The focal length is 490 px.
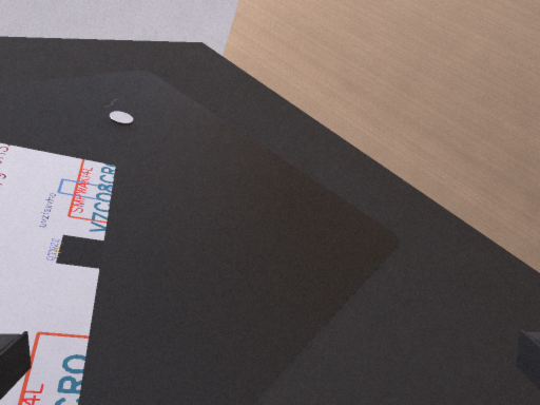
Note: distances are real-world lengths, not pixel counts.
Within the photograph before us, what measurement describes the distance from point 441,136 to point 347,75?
0.439 ft

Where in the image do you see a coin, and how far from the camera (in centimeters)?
[121,118], 40.1 centimeters

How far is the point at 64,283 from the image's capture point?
24.9 centimetres

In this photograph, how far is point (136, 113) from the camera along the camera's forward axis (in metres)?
0.421

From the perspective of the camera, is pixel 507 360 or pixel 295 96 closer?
pixel 507 360

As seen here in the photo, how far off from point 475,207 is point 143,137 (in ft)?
1.141

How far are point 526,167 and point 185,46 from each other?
0.408m

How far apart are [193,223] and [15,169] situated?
0.379 feet

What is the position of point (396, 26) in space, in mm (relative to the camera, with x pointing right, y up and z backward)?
(137, 190, -531)

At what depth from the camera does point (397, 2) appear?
52.4 centimetres

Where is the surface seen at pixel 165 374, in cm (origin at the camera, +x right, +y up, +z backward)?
(-4.9, -8.0, -22.6)

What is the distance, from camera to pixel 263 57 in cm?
65.4

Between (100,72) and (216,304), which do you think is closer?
(216,304)

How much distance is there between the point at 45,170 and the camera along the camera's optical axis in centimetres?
31.6

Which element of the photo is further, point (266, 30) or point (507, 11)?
point (266, 30)

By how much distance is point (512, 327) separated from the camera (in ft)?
1.163

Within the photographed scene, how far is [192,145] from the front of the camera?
410 millimetres

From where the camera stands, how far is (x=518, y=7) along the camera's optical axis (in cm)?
45.4
